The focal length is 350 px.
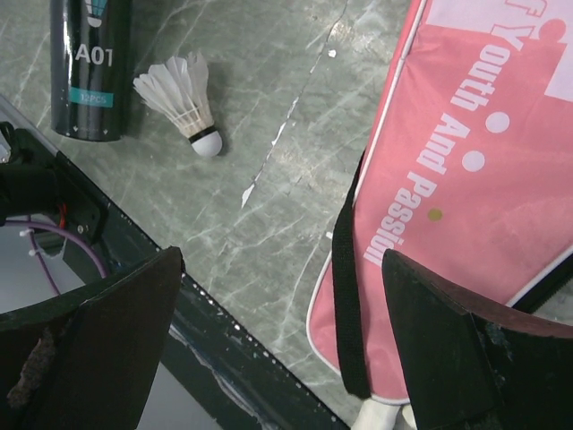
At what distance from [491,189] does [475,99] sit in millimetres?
52

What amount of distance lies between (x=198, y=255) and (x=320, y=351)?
6.55 inches

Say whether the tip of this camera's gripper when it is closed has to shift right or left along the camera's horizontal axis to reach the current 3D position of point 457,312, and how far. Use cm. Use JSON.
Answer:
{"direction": "right", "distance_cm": 4.4}

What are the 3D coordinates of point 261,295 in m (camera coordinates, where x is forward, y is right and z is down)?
(0.332, -0.029, 0.077)

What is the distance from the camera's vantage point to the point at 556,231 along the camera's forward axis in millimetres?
187

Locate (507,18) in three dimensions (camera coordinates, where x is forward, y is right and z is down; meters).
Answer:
(0.192, 0.118, -0.108)

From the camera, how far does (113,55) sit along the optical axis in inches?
12.96

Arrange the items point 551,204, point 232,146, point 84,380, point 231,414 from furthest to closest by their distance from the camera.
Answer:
point 231,414
point 232,146
point 551,204
point 84,380

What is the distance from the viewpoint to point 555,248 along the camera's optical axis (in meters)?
0.19

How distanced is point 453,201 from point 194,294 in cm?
27.3

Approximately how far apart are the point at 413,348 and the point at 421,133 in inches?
5.70

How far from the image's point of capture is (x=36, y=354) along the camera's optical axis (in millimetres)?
66

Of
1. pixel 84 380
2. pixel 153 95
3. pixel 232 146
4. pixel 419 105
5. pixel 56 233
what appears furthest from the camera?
pixel 56 233

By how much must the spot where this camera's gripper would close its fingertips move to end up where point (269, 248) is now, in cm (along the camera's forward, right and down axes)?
(17.1, -1.7, 1.4)

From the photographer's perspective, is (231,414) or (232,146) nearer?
(232,146)

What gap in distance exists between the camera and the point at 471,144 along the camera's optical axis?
202 millimetres

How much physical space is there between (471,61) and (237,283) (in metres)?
0.26

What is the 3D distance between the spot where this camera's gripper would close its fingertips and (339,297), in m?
0.11

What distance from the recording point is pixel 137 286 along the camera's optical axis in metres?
0.11

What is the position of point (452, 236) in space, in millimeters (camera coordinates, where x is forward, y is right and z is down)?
(213, 97, 14)

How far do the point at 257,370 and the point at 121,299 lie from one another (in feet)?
0.91

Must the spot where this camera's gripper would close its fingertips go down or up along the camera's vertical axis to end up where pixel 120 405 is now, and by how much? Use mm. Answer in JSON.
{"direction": "down", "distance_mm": 36}

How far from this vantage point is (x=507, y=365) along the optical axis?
2.44 inches

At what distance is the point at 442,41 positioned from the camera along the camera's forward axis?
0.21 meters

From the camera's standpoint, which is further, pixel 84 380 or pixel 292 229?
pixel 292 229

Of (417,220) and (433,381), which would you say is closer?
(433,381)

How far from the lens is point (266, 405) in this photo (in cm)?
34.4
